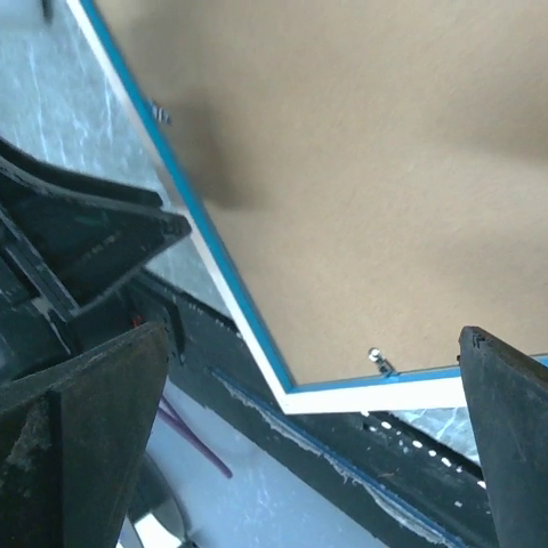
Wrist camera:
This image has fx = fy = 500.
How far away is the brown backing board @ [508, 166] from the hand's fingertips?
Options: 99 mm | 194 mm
99 mm
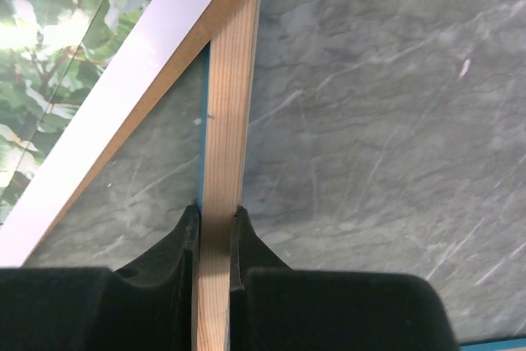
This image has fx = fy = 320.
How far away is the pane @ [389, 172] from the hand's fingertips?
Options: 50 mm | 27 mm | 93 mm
93 mm
